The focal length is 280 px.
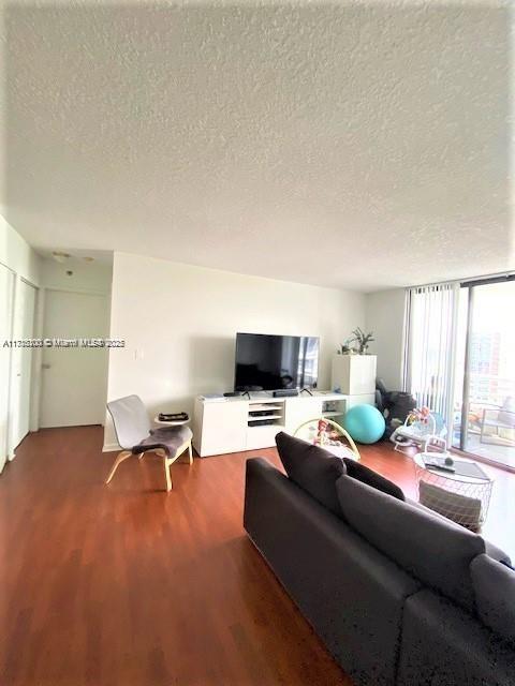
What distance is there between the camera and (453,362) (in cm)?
388

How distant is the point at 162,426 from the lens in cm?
341

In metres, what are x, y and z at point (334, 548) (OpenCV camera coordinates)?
(0.32, 0.86, 1.17)

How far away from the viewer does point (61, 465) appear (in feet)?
9.62

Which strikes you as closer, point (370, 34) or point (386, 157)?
point (370, 34)

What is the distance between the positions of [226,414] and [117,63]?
3.09 metres

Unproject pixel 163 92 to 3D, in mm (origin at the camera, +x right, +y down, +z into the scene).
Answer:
(-375, -1002, 1113)

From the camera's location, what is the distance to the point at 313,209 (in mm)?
2010

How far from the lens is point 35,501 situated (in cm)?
229

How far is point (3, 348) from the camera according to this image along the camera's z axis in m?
2.68

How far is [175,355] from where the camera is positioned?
368 centimetres

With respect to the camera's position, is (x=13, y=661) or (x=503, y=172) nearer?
(x=13, y=661)

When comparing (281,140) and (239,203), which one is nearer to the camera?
(281,140)

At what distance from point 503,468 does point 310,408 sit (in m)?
2.38

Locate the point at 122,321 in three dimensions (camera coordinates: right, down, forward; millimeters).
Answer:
(-1634, -267, 3377)

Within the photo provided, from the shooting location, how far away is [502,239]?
2.41 m

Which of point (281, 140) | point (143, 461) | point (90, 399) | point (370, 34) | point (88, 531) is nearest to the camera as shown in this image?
point (370, 34)

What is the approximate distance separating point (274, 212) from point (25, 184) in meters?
1.70

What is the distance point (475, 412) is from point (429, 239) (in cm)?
267

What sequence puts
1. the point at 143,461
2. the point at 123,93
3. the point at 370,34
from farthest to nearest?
the point at 143,461 → the point at 123,93 → the point at 370,34

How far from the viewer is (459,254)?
112 inches

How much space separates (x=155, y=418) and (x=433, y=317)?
4.22 meters

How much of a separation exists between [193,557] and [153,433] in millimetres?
1477
